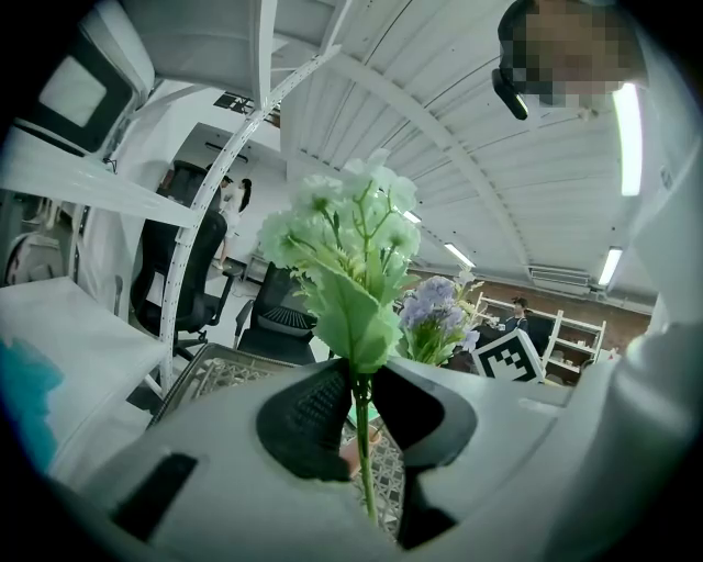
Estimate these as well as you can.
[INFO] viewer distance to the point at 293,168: 290 cm
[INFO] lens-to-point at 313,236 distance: 10 cm
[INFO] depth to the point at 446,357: 24 cm
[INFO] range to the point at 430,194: 256 cm
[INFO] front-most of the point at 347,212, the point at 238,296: the point at 347,212
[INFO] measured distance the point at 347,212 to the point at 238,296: 328 cm
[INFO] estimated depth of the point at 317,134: 209 cm
